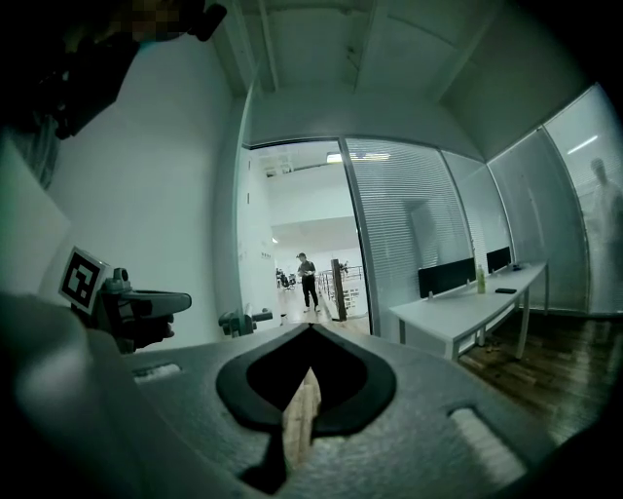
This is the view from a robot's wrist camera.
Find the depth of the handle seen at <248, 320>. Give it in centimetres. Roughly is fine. About 24 centimetres from the camera.
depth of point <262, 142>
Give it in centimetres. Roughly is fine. Around 118 centimetres.
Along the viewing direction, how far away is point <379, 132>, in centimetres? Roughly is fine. About 122 centimetres from the camera.
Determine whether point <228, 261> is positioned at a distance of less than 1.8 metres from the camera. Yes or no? yes
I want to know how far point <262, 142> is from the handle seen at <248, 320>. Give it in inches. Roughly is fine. It comes to 60 inches.
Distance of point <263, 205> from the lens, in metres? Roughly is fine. Roughly 2.64 metres.
